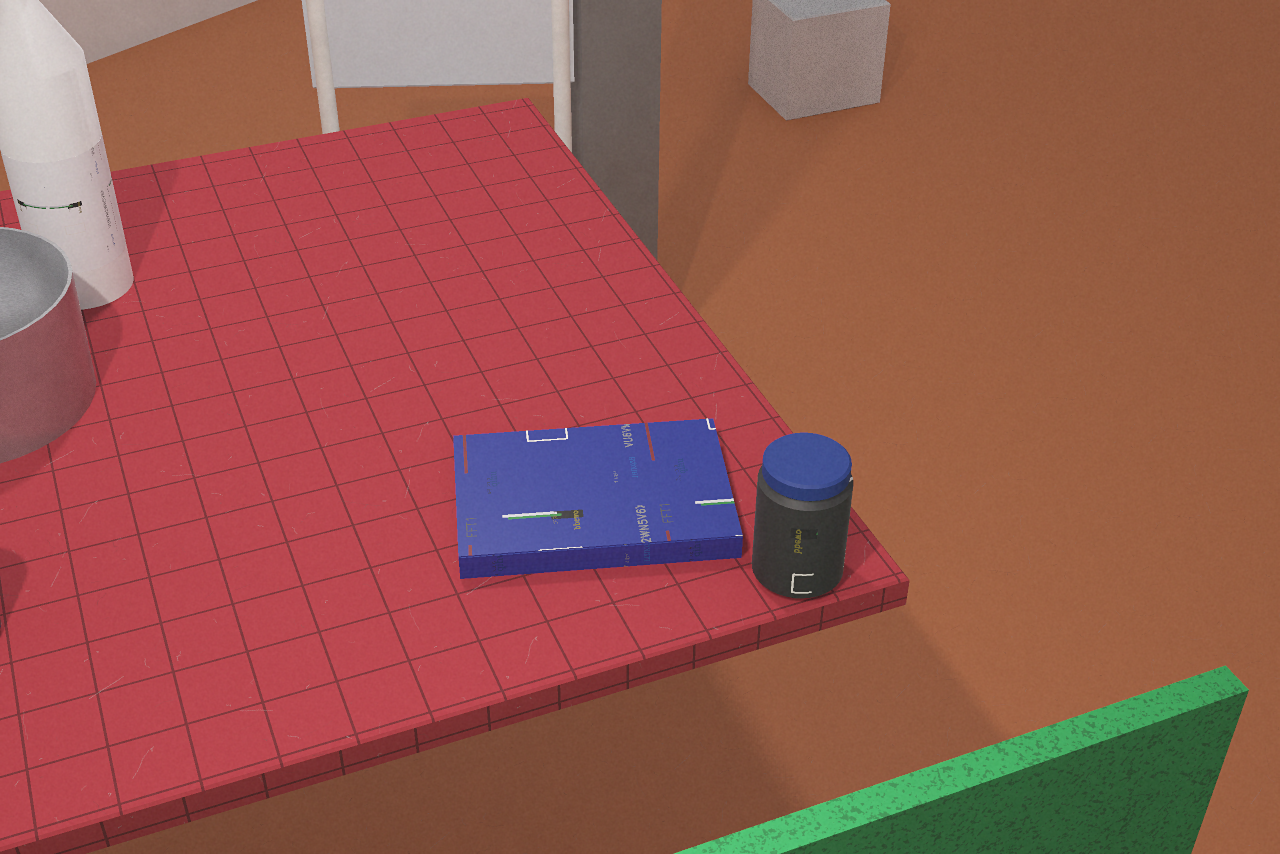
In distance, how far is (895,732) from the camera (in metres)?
2.33

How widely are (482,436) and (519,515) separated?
105 millimetres

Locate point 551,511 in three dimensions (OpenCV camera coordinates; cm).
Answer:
(-6.9, 6.6, 124.4)

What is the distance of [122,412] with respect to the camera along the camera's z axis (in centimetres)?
137.6

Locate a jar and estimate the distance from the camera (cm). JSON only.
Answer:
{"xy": [802, 515], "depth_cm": 114.3}

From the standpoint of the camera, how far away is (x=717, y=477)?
1278 mm

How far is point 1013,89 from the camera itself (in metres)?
3.98

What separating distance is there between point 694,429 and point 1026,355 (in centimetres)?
188.7

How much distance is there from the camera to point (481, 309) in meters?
1.50

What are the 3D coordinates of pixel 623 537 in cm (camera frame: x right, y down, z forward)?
(-1.3, 8.4, 122.1)

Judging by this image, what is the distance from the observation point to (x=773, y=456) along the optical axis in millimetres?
1157

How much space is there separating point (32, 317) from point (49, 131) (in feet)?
0.56

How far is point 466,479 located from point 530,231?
420 mm

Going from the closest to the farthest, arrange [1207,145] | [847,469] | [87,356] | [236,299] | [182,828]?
[847,469], [87,356], [236,299], [182,828], [1207,145]

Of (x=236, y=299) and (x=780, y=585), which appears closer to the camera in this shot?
(x=780, y=585)

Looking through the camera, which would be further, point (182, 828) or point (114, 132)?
point (114, 132)

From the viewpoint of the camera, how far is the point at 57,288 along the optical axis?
1.41 meters

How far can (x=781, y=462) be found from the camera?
1.15 metres
